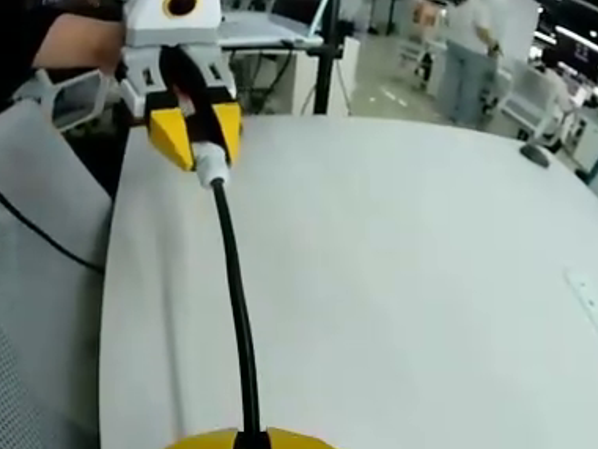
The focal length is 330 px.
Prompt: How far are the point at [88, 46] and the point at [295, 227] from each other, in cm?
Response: 30.8 cm

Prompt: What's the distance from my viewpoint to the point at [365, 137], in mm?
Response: 579 mm

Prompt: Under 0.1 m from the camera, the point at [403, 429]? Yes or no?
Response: No

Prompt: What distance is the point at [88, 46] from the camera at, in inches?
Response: 10.9 in

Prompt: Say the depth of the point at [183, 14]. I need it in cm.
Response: 21.6 cm

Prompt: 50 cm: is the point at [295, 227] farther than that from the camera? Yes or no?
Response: No

